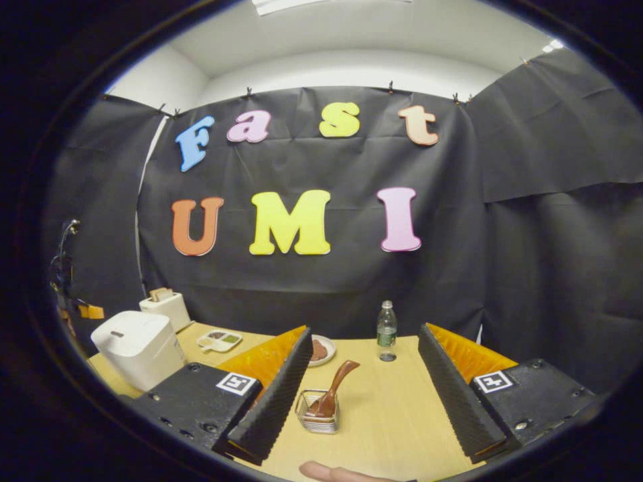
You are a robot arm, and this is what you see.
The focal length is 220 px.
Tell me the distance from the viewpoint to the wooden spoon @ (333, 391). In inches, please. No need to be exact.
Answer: About 13 in
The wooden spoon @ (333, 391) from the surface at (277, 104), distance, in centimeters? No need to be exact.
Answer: About 127 cm
